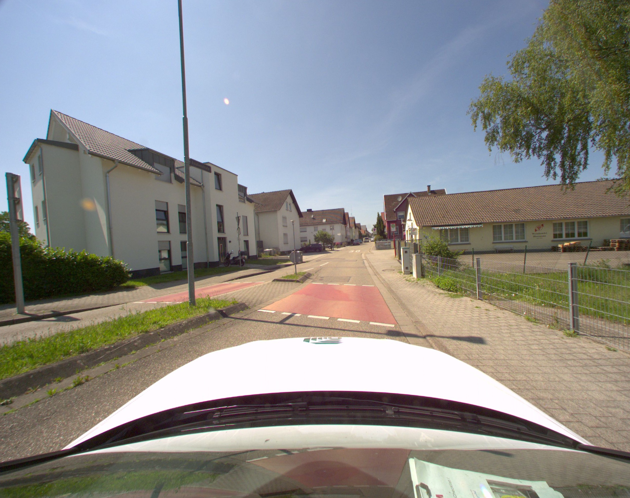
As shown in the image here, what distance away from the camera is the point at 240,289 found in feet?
30.3

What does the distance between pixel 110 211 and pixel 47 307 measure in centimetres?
797

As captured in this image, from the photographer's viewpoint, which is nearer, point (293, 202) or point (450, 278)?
point (450, 278)

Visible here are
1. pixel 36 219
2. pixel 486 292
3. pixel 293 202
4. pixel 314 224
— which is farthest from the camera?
pixel 314 224

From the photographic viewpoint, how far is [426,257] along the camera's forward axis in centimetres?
997

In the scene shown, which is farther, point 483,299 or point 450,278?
point 450,278

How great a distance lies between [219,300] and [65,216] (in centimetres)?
1603

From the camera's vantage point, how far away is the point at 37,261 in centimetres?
862

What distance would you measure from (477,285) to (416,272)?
4079 mm

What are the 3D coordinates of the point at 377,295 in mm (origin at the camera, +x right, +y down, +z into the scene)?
(1877, 1517, 7571)

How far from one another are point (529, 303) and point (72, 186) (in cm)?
2341

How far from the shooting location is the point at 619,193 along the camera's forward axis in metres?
8.50

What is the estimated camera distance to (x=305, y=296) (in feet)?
24.8

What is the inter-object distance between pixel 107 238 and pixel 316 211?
62.2m

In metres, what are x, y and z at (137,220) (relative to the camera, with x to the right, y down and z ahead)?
(-11.54, -1.68, 14.94)

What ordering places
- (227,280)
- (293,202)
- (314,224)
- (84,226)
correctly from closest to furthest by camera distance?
(227,280) → (84,226) → (293,202) → (314,224)

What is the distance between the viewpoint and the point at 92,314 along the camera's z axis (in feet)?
22.3

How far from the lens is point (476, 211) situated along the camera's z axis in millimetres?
23411

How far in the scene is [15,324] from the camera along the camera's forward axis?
6.14 m

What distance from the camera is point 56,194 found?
14.5m

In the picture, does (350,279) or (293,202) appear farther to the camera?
(293,202)

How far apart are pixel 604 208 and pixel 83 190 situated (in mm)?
39931

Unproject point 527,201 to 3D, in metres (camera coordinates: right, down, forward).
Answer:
(20.53, -4.44, 23.24)
